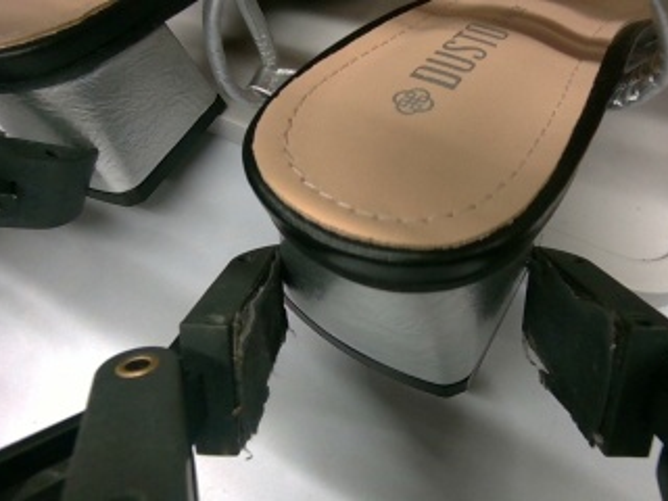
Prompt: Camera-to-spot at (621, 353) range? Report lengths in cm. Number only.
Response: 6.3

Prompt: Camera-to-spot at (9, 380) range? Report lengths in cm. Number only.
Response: 13.9

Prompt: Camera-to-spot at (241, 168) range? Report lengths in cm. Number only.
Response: 16.3

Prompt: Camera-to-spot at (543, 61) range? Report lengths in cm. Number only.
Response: 8.3

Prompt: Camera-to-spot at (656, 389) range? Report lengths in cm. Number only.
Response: 6.3

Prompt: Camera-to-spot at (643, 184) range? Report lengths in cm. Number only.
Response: 12.8

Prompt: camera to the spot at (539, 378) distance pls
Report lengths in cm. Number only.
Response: 11.6

